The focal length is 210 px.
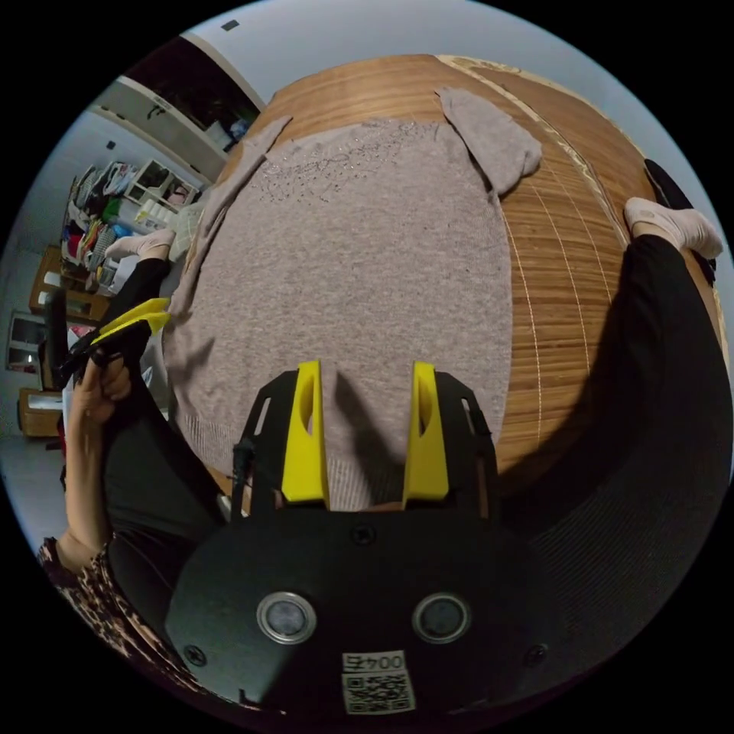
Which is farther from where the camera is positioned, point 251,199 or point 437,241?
point 251,199

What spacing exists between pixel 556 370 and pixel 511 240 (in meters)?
0.151

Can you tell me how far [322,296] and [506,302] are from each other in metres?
0.200

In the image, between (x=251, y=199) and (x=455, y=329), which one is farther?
(x=251, y=199)

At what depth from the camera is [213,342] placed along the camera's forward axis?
0.278m

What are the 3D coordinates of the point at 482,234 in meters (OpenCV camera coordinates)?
(0.129, -0.154, 0.185)

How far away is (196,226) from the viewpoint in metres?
0.318

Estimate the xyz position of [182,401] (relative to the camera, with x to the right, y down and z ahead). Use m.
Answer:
(-0.320, 0.046, 0.292)

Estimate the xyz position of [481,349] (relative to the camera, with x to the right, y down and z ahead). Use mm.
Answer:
(114, -25, 191)

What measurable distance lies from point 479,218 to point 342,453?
1.017 feet

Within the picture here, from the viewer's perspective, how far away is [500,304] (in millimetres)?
183

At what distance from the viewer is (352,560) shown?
0.040m

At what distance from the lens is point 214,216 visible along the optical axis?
0.985ft

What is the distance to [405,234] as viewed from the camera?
0.210 meters

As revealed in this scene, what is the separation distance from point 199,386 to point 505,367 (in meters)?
0.421

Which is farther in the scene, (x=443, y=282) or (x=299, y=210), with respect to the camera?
(x=299, y=210)

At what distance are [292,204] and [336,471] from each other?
379mm

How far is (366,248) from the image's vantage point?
0.728 ft

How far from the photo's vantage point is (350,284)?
22.6 cm

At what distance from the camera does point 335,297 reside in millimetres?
230

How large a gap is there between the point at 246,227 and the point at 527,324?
0.425 meters
